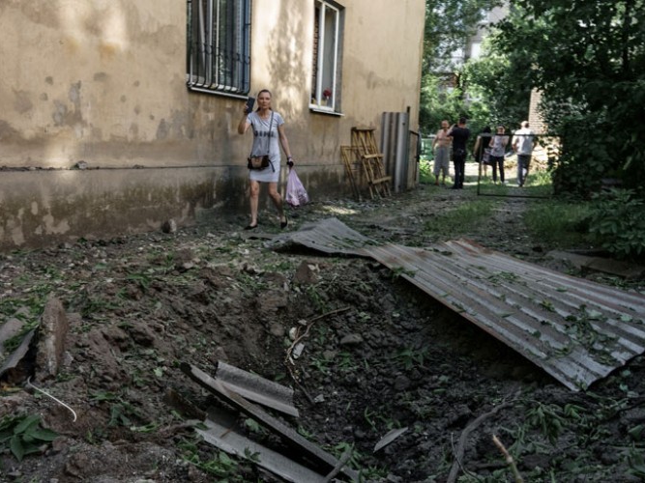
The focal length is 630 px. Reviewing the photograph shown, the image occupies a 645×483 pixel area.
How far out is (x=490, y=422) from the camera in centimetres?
324

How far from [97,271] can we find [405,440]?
257cm

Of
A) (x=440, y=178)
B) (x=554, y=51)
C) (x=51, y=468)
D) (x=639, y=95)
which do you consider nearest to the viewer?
(x=51, y=468)

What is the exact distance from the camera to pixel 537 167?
18.7 meters

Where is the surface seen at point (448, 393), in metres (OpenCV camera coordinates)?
(0.74, 0.90, 3.76)

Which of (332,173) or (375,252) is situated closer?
(375,252)

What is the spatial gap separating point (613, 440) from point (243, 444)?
169cm

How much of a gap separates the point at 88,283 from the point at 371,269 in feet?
7.04

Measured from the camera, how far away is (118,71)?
570 centimetres

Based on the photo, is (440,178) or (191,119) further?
(440,178)

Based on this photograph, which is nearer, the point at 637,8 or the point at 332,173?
the point at 637,8

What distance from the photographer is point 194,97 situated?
6.73 m

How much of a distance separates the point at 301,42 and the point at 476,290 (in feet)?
18.2

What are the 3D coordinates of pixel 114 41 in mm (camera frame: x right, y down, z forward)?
(-1855, -1790, 5629)

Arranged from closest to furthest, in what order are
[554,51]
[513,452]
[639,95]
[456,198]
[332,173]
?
[513,452], [639,95], [554,51], [332,173], [456,198]

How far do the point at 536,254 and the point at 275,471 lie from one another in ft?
15.3

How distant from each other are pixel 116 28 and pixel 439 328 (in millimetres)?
3863

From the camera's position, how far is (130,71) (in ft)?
19.1

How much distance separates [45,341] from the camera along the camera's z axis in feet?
9.67

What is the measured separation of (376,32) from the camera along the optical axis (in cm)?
1188

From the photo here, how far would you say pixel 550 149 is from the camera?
10927 millimetres

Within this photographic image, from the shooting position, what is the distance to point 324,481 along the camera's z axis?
2.84 m

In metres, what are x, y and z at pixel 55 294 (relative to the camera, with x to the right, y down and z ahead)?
(-1.71, 0.34, 4.04)
